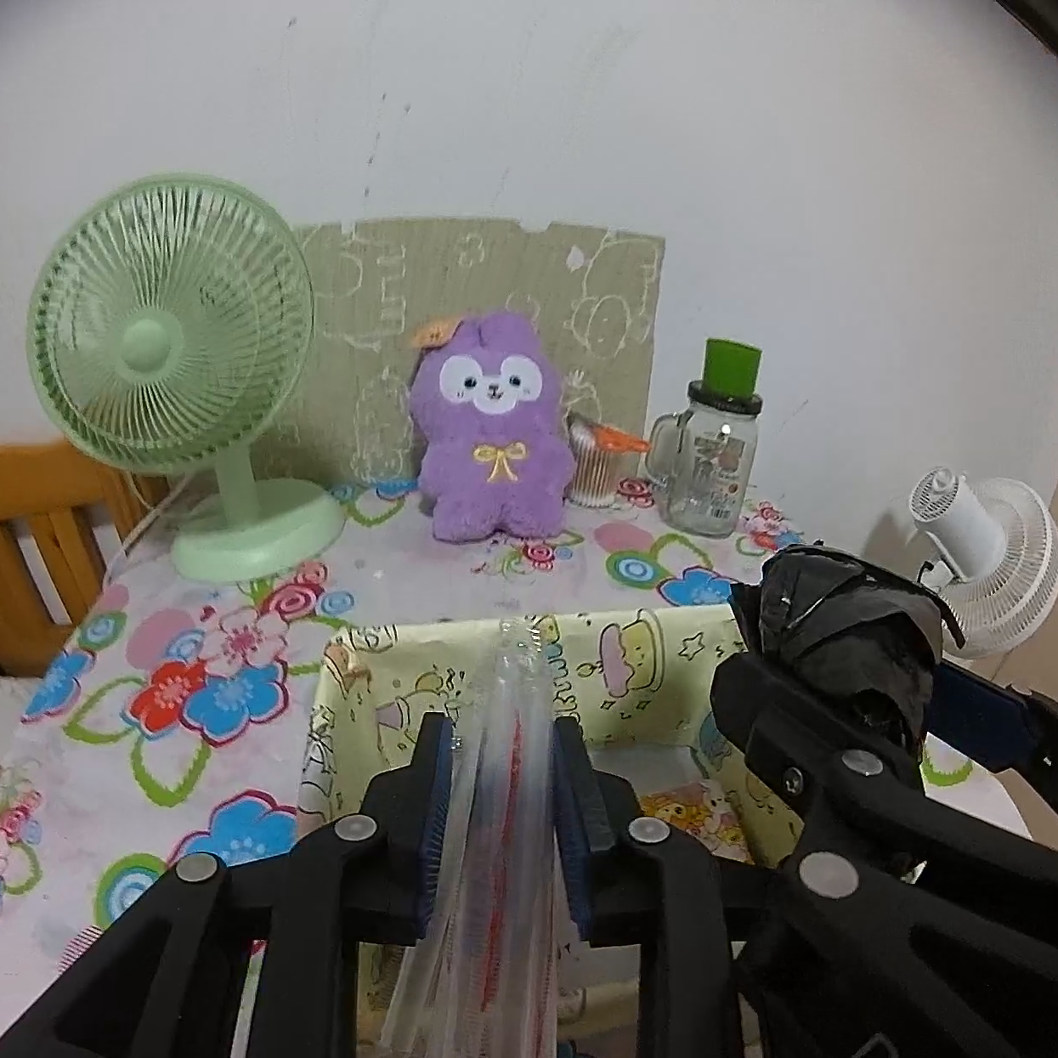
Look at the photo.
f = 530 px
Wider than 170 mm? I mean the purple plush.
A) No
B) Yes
A

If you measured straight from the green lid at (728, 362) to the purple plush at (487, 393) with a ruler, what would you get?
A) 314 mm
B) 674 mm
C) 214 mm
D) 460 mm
C

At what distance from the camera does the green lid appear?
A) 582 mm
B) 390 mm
B

